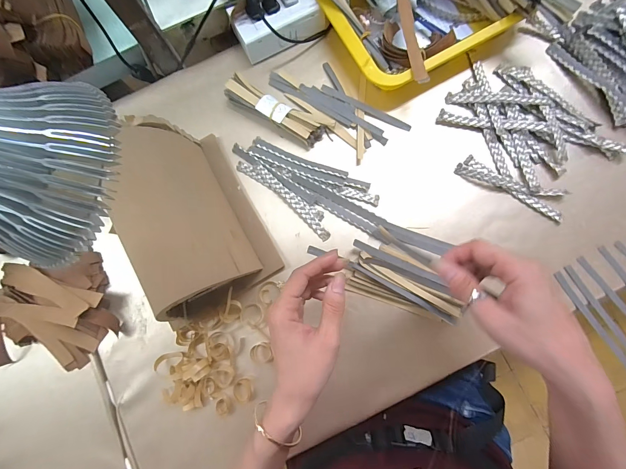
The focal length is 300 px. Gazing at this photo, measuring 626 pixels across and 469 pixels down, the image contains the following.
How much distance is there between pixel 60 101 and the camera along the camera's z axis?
0.126 meters

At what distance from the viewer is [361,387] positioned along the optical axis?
0.353 m

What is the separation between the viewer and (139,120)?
31.3cm

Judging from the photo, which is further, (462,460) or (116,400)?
(116,400)

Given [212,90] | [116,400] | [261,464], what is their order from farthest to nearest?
[212,90] > [116,400] > [261,464]

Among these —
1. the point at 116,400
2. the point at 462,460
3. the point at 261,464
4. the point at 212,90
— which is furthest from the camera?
the point at 212,90

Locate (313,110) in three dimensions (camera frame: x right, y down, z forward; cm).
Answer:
(0.0, -17.1, 40.9)

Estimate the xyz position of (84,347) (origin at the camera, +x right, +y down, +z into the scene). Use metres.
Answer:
(-0.286, 0.142, 0.373)

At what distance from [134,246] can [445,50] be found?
0.430 metres

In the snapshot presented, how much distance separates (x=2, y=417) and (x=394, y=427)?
1.579ft

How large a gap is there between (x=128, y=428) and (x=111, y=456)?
4.2 cm

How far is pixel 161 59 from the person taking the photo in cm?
40.4

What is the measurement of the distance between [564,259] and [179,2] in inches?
23.78

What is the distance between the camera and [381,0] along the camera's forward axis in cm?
38.6

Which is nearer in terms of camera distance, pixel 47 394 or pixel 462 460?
pixel 462 460

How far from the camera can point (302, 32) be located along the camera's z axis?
413mm

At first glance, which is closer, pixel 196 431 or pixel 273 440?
pixel 273 440

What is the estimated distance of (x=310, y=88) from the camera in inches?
16.24

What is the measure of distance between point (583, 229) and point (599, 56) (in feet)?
0.724

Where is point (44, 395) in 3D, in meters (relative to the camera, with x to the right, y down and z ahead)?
(-0.336, 0.202, 0.372)

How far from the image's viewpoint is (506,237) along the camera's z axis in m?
0.365

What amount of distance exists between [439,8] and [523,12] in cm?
10.5

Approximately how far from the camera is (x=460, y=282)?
0.826 ft
